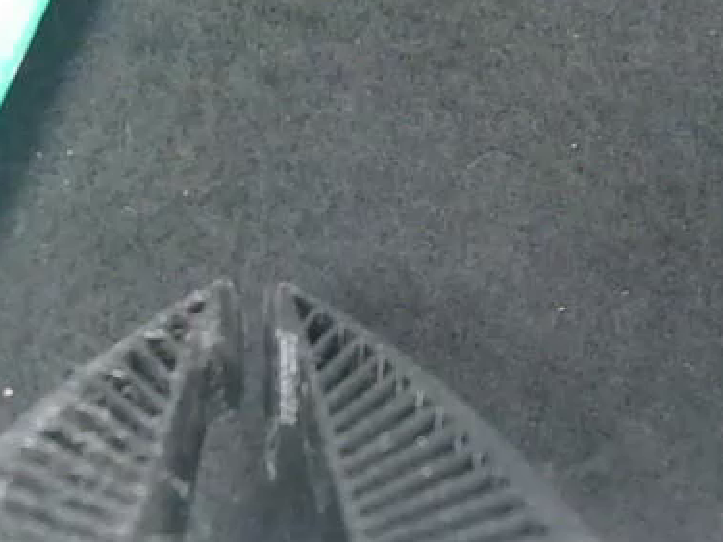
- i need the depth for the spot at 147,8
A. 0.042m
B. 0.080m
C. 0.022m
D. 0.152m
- D
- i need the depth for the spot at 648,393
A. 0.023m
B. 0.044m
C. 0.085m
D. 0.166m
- D
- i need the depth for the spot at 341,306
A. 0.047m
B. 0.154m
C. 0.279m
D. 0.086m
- B
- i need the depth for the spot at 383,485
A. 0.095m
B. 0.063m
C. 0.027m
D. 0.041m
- A
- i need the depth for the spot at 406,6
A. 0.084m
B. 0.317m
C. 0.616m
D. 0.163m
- D
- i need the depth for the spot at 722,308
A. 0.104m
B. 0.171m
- B
